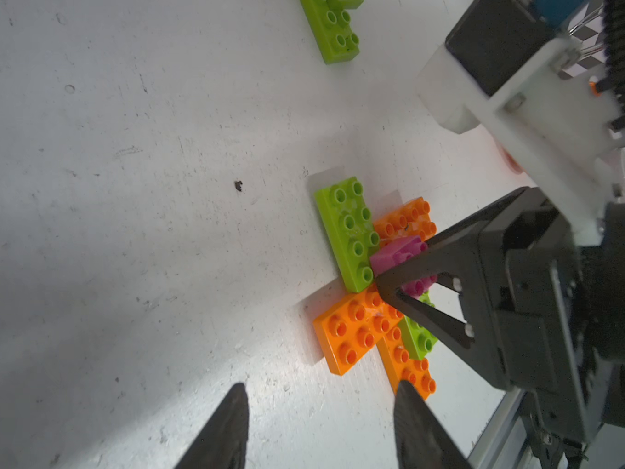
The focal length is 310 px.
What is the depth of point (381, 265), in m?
0.190
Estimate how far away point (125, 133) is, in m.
0.144
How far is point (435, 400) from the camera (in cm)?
24.0
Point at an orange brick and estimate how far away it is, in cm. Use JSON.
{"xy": [355, 324], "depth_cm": 18.6}
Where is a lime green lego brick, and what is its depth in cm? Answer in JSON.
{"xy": [345, 214], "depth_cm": 19.3}
